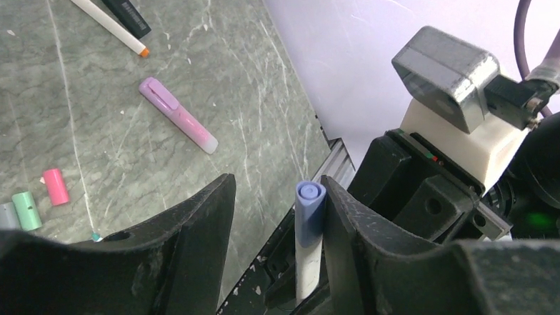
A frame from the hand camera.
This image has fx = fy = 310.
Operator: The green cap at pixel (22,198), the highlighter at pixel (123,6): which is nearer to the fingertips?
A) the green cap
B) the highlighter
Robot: A
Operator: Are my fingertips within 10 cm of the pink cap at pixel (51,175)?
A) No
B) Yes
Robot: A
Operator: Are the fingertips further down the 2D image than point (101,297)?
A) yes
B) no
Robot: B
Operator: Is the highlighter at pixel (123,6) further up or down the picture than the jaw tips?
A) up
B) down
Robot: A
